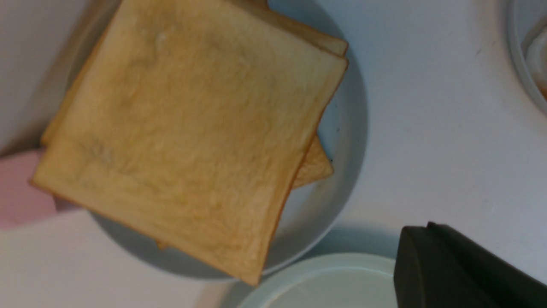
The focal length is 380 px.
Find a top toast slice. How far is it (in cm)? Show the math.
Pixel: (192, 128)
Edge pixels: (86, 62), (321, 179)
Apparent size = sqrt((321 - 86)^2 + (179 - 62)^2) = 263 px
True size ≈ 14.3 cm
Distance from the camera = focal length * true size / apparent size = 380 * 14.3 / 263 = 20.7 cm
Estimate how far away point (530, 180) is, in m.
0.25
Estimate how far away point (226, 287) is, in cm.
23.6
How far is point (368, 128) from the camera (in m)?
0.24
